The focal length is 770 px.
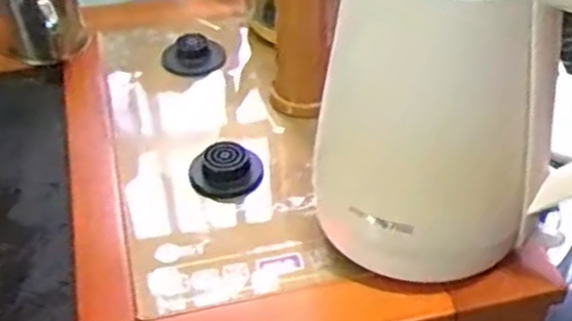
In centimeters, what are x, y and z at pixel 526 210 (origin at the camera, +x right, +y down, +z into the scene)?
(15.5, 3.2, 48.4)

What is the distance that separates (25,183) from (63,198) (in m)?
0.050

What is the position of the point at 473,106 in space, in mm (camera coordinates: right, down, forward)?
(107, -31, 436)

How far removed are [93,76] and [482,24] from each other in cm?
44.5

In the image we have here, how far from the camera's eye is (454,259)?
500 mm

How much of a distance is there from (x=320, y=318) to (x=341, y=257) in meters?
0.058

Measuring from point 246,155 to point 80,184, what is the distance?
131mm

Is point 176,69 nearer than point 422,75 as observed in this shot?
No

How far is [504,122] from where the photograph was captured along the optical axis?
44.1cm

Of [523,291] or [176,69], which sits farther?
[176,69]

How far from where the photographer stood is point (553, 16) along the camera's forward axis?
16.25 inches

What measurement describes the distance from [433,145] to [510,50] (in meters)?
0.071

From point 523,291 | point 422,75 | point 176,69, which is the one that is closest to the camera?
point 422,75

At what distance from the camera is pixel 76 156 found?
637 mm

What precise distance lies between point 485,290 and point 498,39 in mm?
176

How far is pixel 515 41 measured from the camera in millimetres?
414

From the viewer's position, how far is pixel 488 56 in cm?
41.9

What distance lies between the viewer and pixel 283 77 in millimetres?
669

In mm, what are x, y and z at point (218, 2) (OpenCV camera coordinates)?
(-73, -172, 873)

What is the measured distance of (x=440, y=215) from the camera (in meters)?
0.485

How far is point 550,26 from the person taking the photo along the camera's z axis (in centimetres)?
41.7

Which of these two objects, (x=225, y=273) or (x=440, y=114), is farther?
(x=225, y=273)

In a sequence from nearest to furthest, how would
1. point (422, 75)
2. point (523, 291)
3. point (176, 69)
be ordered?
point (422, 75) < point (523, 291) < point (176, 69)
